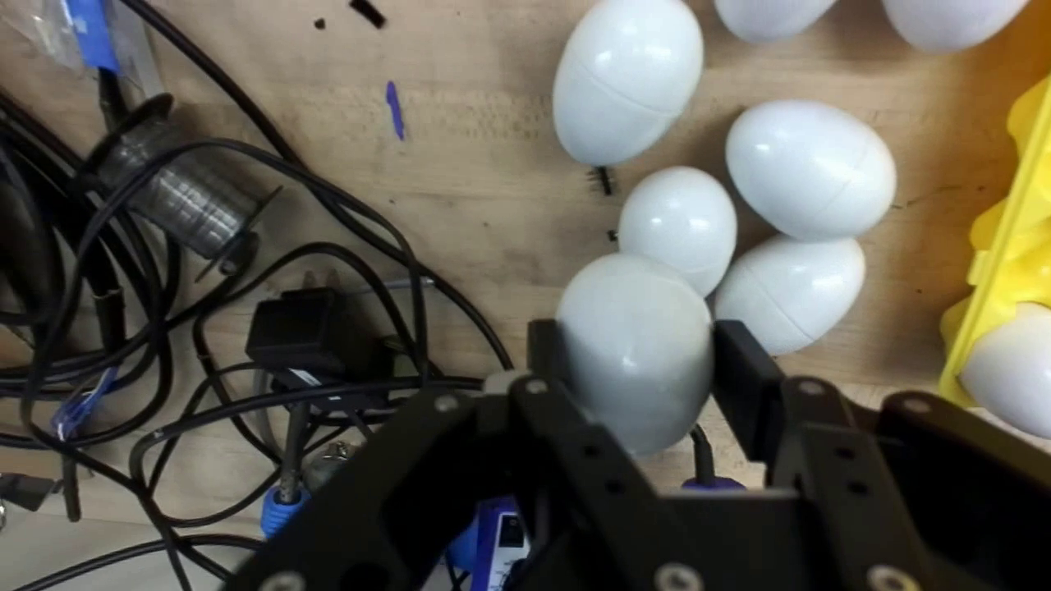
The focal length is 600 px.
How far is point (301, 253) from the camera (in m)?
0.255
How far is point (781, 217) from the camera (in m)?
0.214
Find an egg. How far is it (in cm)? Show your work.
Pixel: (633, 56)
Opposite edges: (554, 83), (697, 83)
Size in pixels = 697 - 554 = 143 px
True size ~ 4.6 cm
Distance from the camera = focal length * true size / size in pixels = 600 * 4.6 / 143 = 19.3 cm
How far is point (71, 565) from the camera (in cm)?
43.9
